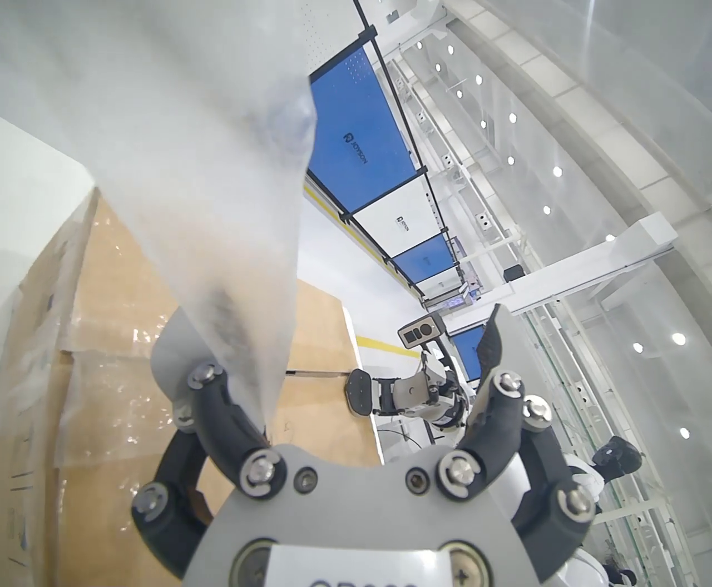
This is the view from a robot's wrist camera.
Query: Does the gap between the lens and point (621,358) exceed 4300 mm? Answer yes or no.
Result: yes
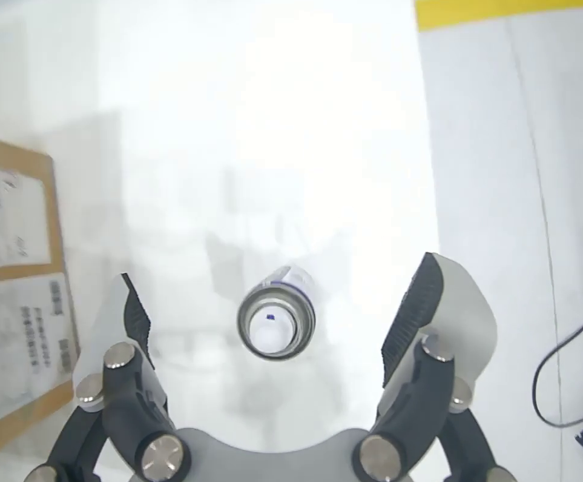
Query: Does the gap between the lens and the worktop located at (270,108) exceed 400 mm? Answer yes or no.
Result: no
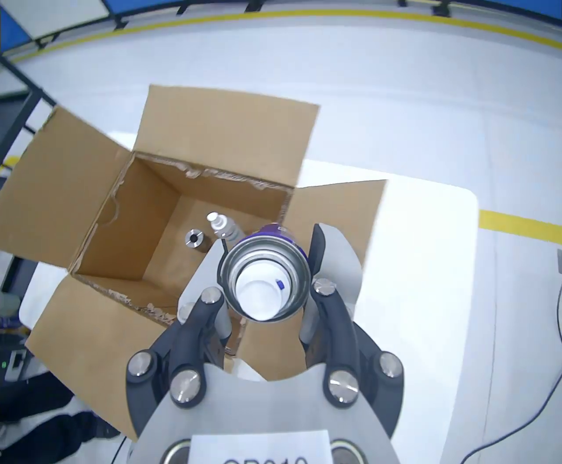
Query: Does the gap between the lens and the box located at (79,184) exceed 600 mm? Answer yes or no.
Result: no
